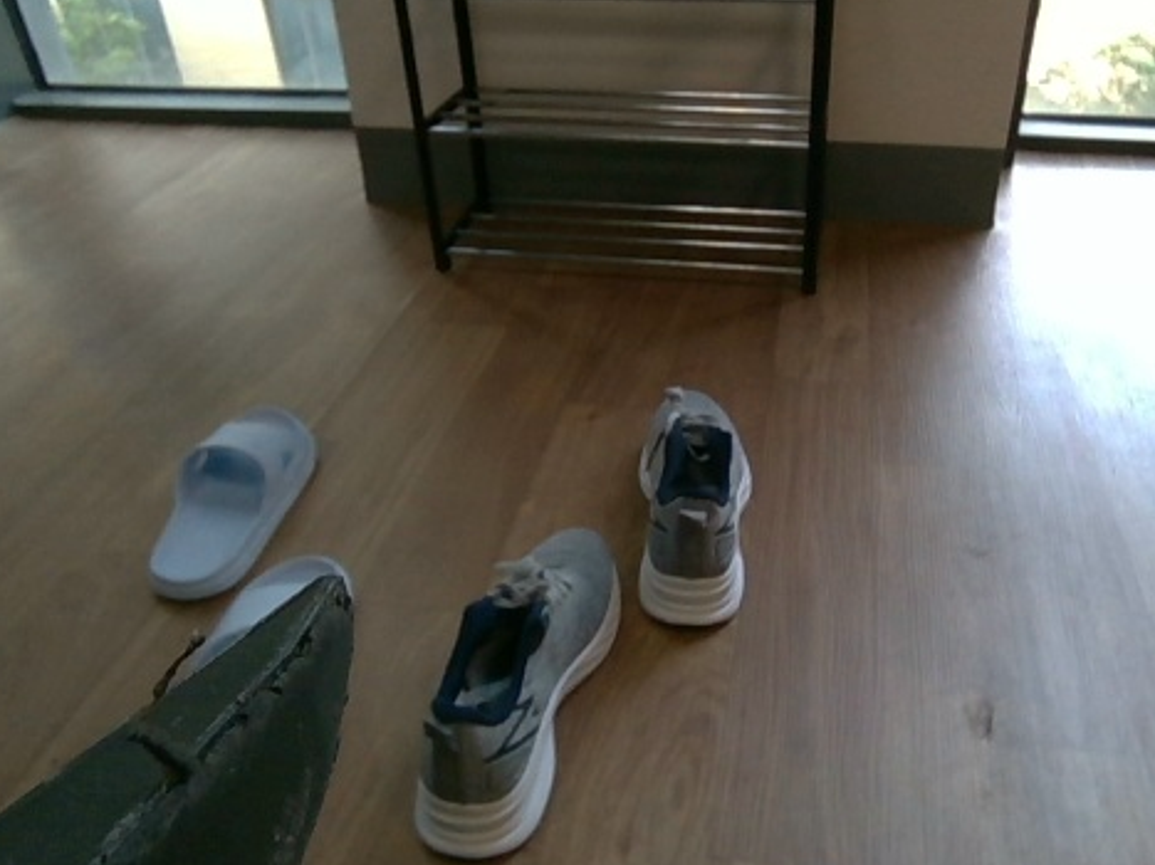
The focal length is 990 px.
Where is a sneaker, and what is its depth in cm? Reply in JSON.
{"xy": [540, 631], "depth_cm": 66.3}
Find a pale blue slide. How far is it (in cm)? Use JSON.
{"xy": [238, 488], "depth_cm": 91.5}
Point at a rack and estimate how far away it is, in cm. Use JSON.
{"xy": [748, 240], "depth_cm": 143.9}
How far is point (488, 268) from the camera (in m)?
1.34
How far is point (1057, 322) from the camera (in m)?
1.22
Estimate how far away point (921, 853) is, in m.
0.64
